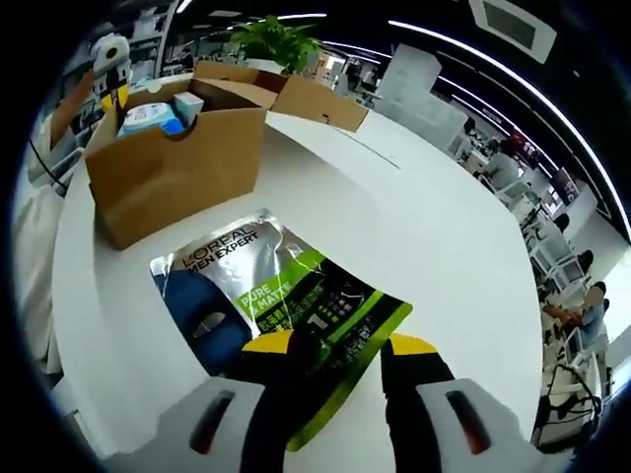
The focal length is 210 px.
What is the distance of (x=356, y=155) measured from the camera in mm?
357

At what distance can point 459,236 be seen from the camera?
0.948 feet

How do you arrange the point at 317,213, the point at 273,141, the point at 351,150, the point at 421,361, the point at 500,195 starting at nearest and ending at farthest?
1. the point at 421,361
2. the point at 317,213
3. the point at 273,141
4. the point at 351,150
5. the point at 500,195

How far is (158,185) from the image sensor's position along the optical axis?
0.108 metres

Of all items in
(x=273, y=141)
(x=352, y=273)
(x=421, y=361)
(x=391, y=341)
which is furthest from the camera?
(x=273, y=141)

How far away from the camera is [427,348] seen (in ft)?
0.269

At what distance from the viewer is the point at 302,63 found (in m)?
0.591

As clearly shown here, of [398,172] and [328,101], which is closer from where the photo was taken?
[328,101]

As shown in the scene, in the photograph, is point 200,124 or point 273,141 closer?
point 200,124

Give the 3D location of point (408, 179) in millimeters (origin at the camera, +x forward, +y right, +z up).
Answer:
(365, 145, 115)

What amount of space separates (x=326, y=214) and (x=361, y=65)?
5679 millimetres

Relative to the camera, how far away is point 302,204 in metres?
0.212

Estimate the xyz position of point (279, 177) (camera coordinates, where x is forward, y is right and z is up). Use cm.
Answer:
(23.1, -6.2, 7.4)

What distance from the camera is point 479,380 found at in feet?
0.424

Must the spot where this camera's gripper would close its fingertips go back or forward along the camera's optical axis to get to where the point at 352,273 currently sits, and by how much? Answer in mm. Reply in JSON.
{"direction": "forward", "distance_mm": 45}

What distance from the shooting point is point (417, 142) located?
2.256ft

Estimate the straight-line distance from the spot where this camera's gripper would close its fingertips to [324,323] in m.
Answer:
0.016

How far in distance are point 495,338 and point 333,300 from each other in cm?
21.4

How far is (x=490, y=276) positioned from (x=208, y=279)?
1.165 feet

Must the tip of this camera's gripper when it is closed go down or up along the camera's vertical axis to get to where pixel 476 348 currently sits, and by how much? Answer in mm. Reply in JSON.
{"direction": "down", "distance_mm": 57}

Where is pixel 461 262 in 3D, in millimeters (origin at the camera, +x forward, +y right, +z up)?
(242, 176, -30)

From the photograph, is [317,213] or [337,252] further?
[317,213]

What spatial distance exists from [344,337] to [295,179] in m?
0.188

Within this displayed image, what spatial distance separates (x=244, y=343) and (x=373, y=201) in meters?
0.220

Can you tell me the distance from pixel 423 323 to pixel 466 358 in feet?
0.216

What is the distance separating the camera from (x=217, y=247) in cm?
14.2

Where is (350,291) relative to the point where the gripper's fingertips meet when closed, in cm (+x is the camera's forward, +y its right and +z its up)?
(2.0, 0.2, 1.8)
